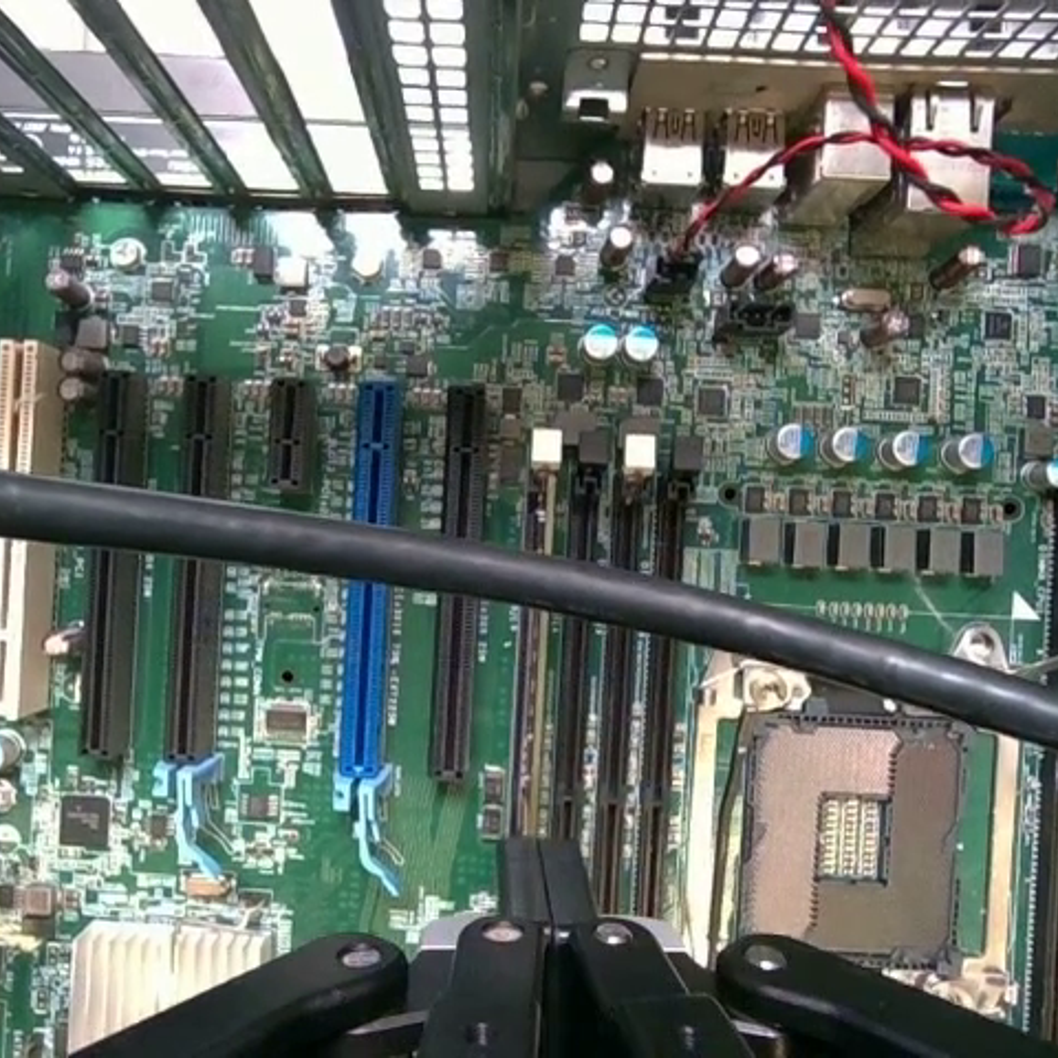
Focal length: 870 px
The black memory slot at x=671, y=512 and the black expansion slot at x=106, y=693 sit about 0.138 m from each other.
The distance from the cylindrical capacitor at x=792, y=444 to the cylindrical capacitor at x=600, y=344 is 0.049 m.
